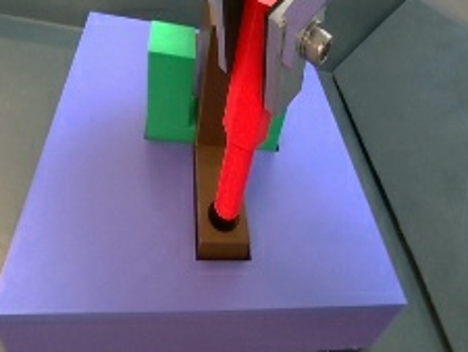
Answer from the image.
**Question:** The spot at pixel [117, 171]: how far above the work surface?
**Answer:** 53 millimeters

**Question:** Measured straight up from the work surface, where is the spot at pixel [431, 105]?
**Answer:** 64 millimeters

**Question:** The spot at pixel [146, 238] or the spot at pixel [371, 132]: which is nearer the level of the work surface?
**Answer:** the spot at pixel [371, 132]

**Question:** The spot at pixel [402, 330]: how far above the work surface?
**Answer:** 0 millimeters

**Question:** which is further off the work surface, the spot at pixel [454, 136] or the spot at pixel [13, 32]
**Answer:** the spot at pixel [454, 136]

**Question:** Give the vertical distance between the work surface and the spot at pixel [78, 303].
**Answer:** 54 millimeters

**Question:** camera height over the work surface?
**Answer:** 220 millimeters

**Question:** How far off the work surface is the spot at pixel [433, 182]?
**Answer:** 39 millimeters

